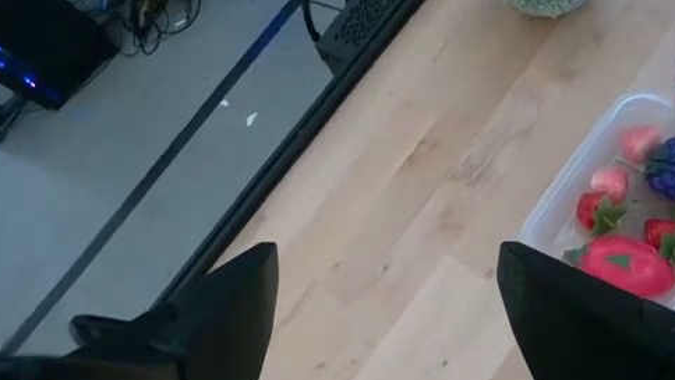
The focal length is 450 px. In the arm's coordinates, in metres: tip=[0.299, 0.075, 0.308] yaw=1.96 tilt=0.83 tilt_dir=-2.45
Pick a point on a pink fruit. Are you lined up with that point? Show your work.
Pink fruit: at (640, 136)
Going straight down, the gripper lands at: (479, 356)
Error right in the image ~ 0.154 m
Error up in the image ~ 0.167 m
Image right, in the arm's axes = (cos(yaw), sin(yaw)) = (cos(1.96), sin(1.96)) = (-0.379, 0.925)
Image up, in the arm's axes = (-sin(yaw), cos(yaw)) = (-0.925, -0.379)
Move = error right * image right + error up * image up = 0.154 * (-0.379, 0.925) + 0.167 * (-0.925, -0.379) = (-0.213, 0.079) m
New position = tip + move = (0.299, 0.075) + (-0.213, 0.079) = (0.086, 0.154) m
Distance to move = sqrt((-0.213)**2 + 0.079**2) = 0.227 m
Lined up (within 0.02 m)? 0.227 >= 0.02, so no
